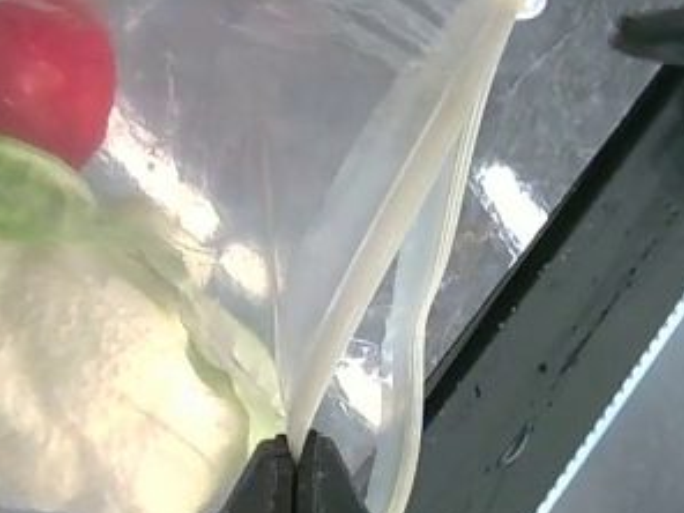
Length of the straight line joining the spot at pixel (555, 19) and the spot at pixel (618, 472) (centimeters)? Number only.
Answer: 29.2
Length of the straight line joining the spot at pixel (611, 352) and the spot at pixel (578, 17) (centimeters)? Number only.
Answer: 20.1
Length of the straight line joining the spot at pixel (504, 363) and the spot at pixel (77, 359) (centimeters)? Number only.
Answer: 34.8
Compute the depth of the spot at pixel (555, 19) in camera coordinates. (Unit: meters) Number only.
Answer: 0.495
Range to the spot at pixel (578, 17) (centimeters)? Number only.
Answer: 50.4
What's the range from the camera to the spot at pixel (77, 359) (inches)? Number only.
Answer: 7.9
